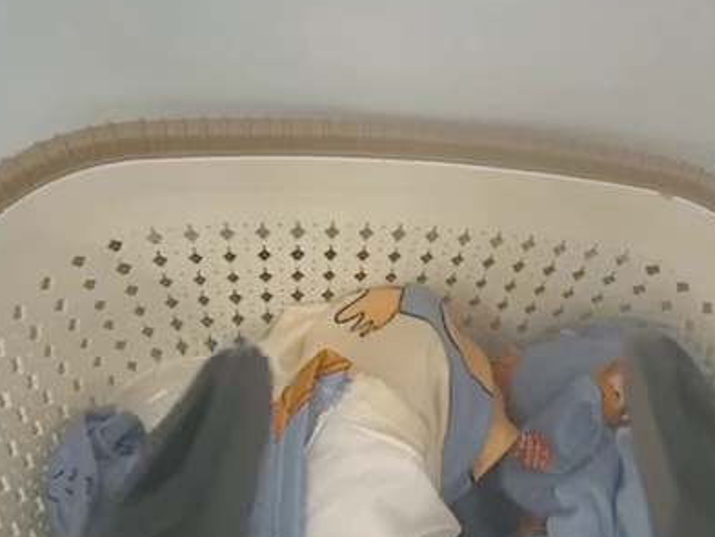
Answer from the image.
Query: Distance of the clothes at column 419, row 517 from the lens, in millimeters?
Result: About 280 millimetres.
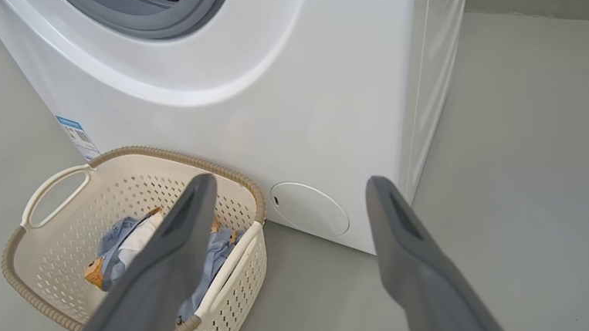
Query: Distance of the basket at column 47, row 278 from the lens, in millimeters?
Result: About 465 millimetres.
